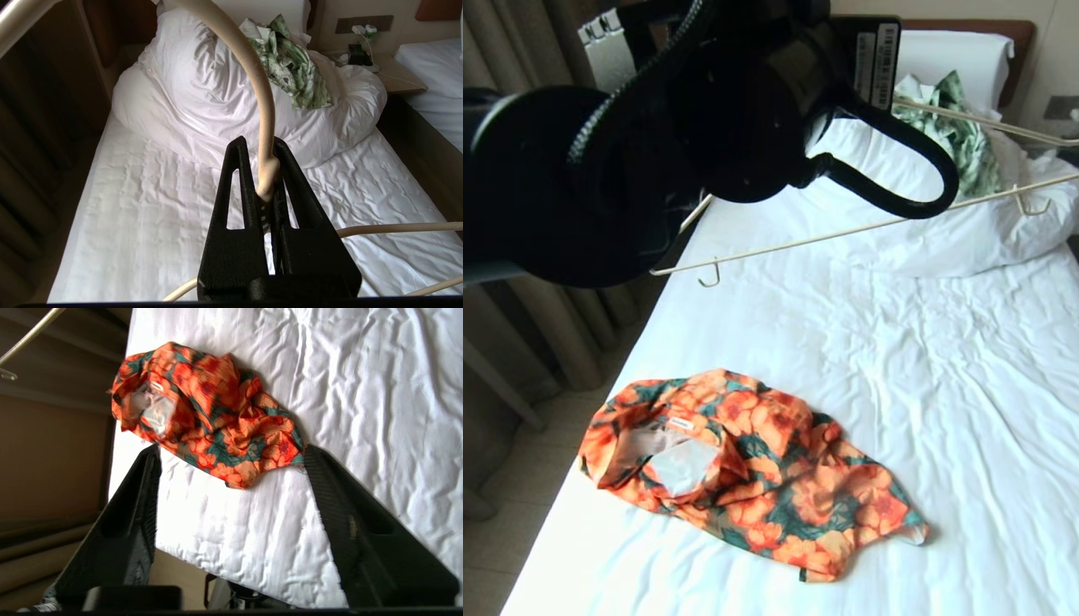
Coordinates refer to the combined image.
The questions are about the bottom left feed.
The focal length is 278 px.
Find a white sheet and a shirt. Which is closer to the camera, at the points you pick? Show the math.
White sheet: at (364, 393), depth ≈ 58.1 cm
Shirt: at (211, 415), depth ≈ 69.7 cm
Compare the depths: 58.1 < 69.7
Closer: white sheet
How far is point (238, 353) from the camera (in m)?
0.72
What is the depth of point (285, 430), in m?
0.65
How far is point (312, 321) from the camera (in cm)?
63.5
